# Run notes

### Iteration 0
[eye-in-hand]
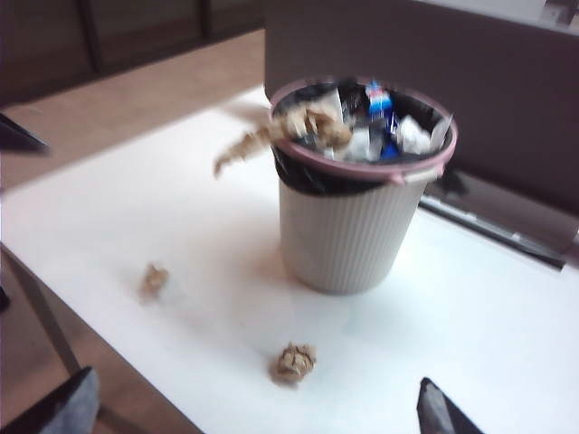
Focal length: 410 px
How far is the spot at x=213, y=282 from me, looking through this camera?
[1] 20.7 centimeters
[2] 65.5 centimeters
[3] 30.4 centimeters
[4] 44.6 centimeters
2
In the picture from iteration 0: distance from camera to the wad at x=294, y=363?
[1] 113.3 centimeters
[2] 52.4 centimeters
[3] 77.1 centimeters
2

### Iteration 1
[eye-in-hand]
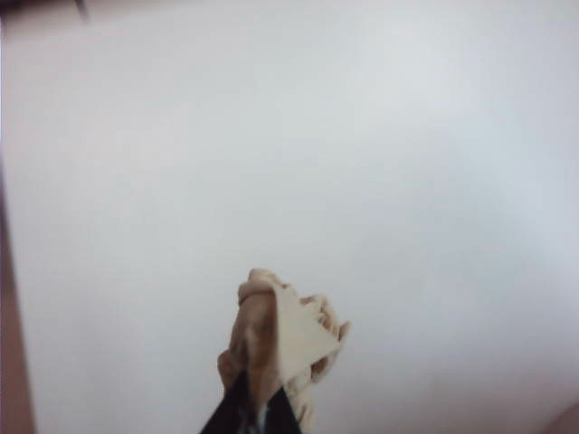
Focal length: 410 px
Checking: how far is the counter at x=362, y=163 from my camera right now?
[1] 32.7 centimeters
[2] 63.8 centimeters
1
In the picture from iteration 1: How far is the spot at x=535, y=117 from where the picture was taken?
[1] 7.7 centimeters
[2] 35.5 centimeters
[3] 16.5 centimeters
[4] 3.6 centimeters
2

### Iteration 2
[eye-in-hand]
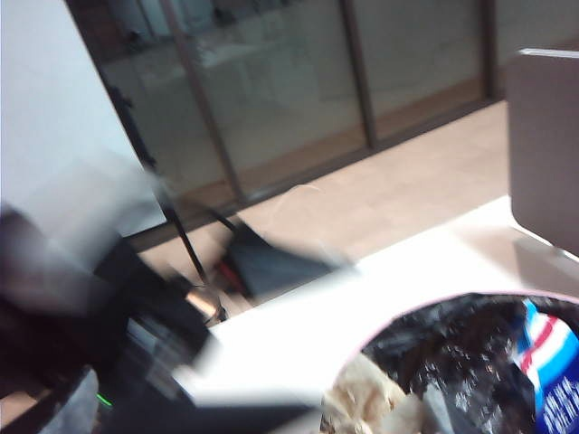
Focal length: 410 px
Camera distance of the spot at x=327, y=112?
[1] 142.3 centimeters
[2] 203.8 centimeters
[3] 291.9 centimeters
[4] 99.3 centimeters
3
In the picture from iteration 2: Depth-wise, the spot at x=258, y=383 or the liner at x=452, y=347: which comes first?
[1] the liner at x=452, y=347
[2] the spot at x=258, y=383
1
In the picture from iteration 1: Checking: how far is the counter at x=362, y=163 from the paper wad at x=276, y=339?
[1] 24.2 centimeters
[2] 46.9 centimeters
1
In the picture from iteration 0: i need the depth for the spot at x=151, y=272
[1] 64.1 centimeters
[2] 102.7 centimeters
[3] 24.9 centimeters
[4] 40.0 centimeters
1
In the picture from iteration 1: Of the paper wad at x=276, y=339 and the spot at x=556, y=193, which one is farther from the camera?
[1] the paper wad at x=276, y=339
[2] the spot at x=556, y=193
2
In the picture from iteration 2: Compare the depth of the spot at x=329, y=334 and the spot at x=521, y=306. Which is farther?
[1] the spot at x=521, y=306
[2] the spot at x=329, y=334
2
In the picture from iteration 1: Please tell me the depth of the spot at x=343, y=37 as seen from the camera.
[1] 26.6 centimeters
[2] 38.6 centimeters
2
